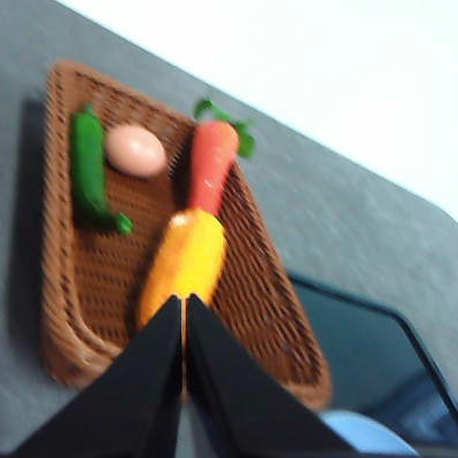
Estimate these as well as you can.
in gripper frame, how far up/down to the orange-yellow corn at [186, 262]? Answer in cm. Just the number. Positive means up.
-9.9
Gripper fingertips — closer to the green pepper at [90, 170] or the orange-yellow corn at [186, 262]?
orange-yellow corn
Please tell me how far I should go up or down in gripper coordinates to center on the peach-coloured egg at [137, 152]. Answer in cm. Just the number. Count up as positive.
-6.1
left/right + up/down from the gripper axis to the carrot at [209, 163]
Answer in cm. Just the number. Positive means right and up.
(2.2, -7.6)
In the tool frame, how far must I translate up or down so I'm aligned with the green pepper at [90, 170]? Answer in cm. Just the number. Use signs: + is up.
-5.8
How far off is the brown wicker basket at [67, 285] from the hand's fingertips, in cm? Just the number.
15.0
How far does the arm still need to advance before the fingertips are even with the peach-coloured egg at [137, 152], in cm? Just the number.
32.5
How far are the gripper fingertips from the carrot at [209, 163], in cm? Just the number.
34.9
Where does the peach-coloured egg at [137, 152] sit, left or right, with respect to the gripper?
left
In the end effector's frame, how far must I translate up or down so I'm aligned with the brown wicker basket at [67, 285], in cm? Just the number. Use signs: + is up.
-6.7
